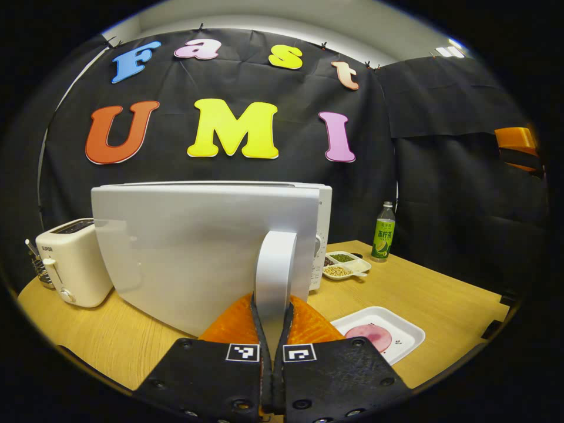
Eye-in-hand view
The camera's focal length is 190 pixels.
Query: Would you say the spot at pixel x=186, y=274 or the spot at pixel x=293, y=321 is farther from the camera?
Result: spot at pixel x=186, y=274
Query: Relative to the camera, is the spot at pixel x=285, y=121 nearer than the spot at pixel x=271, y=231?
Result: No
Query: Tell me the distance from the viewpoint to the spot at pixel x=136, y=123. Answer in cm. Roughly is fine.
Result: 46
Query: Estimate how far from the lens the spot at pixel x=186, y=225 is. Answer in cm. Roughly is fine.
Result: 13
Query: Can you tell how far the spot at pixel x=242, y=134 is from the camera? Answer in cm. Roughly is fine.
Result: 64
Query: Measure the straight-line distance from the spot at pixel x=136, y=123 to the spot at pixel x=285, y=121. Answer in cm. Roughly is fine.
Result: 60
